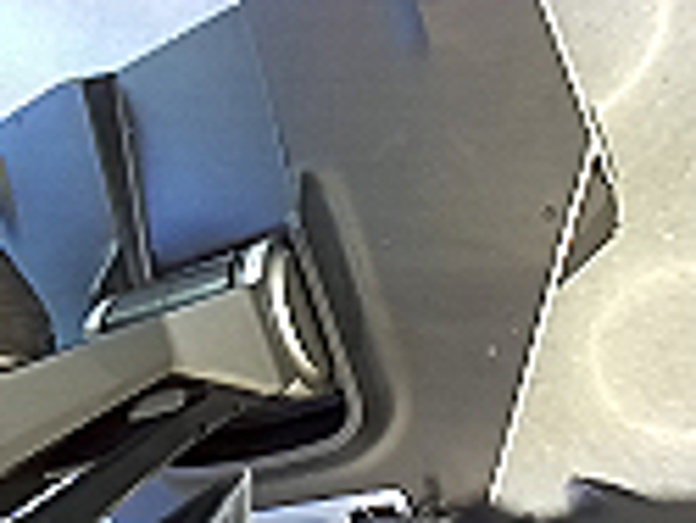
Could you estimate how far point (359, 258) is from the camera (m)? The camera is 0.397 metres from point (359, 258).
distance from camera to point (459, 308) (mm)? Somewhere near 378 millimetres.
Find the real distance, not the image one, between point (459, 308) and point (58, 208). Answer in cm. Close to 40.7 centimetres.
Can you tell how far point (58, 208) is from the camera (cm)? 50.5 centimetres.
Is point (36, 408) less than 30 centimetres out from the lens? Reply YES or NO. YES
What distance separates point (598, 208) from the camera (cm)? I'd estimate 37.5 centimetres.
